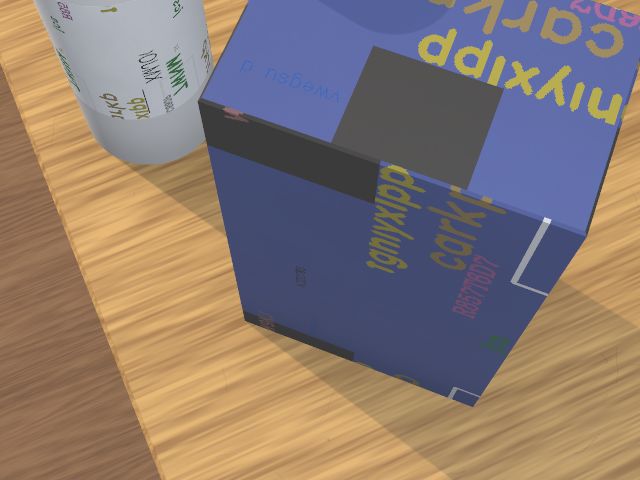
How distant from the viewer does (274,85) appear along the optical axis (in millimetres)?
240

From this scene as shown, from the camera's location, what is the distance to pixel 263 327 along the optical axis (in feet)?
1.31

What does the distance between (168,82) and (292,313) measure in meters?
0.10

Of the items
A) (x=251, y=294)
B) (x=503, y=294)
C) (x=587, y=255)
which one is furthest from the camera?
(x=587, y=255)

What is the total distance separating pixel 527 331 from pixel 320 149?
0.635ft

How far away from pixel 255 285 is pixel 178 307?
6.3 centimetres

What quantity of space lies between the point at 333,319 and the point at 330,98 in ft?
0.43

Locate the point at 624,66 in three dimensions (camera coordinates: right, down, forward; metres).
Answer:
(0.075, -0.043, 0.242)

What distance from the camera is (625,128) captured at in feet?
1.43

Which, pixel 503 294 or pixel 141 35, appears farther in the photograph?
pixel 141 35

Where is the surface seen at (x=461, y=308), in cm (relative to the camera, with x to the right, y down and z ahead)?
(4.3, 2.1, 29.6)

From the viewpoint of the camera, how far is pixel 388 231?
0.870ft

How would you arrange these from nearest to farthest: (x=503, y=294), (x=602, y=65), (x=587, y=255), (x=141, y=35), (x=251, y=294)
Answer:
(x=602, y=65) < (x=503, y=294) < (x=141, y=35) < (x=251, y=294) < (x=587, y=255)

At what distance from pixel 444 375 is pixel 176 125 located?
150 millimetres

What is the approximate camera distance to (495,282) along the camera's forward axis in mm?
269

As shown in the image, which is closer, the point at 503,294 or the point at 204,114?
the point at 204,114

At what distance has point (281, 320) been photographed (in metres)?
0.38

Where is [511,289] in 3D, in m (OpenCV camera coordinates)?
(0.053, 0.014, 0.269)

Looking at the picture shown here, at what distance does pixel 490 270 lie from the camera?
10.35 inches

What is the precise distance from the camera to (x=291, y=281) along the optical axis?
1.095 ft

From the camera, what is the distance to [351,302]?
0.33 m

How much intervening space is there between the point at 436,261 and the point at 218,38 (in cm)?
22.3
